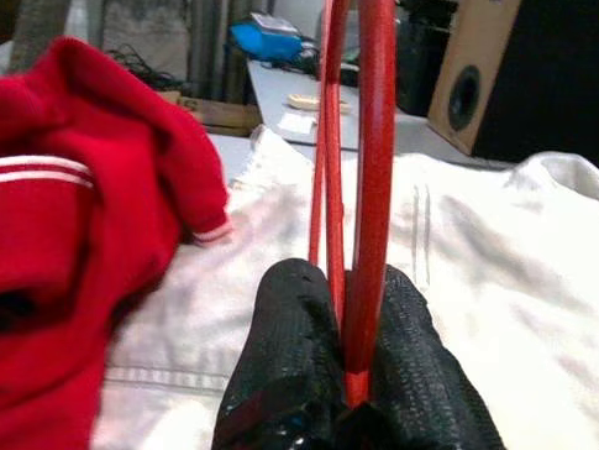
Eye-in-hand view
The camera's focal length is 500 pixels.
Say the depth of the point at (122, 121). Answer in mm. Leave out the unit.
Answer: 255
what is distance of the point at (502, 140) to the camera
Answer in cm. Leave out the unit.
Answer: 86.6
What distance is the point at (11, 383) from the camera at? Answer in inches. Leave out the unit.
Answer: 7.5
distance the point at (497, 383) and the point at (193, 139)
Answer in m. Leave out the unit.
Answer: 0.186
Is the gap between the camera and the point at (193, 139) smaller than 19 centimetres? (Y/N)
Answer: N
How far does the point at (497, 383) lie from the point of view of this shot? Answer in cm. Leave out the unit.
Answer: 19.1
